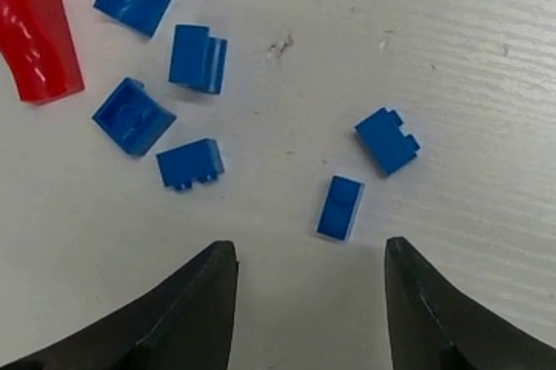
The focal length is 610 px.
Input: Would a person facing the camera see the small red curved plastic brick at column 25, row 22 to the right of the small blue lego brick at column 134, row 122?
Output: Yes.
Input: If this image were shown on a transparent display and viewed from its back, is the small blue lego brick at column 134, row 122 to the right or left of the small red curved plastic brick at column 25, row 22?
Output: Left.
